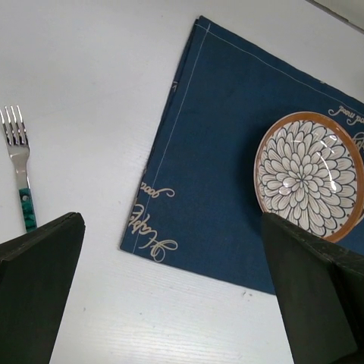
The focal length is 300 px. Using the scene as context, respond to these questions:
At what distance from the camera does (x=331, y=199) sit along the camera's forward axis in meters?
0.479

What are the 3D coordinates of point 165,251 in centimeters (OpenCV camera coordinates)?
(-2.2, 9.3, 39.8)

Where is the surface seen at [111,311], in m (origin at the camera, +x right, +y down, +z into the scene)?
(-0.089, 0.164, 0.372)

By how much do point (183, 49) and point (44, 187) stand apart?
0.278 meters

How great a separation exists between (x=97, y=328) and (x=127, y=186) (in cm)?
18.2

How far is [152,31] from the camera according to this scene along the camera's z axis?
43.2 cm

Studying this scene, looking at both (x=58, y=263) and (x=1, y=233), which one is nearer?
(x=58, y=263)

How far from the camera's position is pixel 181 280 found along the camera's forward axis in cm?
40.2

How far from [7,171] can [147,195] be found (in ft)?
0.563

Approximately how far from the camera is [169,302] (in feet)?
1.294

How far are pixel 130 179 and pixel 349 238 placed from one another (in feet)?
1.227

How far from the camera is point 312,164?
18.84 inches

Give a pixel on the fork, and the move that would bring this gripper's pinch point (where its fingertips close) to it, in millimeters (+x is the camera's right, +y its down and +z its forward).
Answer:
(17, 155), offset (-195, -50, 209)

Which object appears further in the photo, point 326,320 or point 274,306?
point 274,306

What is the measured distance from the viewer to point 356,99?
53.3 cm

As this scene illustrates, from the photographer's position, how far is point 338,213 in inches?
18.52

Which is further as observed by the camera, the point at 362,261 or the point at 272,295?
the point at 272,295

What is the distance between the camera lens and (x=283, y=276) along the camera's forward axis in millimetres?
119
